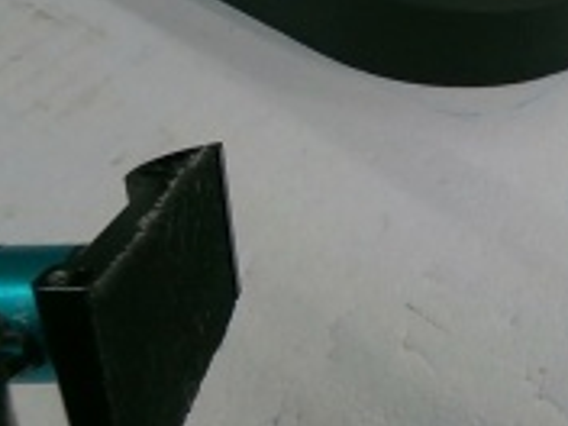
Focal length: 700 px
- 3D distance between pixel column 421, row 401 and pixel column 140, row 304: 9.1 cm
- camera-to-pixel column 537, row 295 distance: 16.9 cm
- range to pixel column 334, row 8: 21.8 cm
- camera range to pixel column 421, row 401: 15.6 cm
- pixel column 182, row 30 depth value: 25.0 cm
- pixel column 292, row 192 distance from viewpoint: 19.9 cm
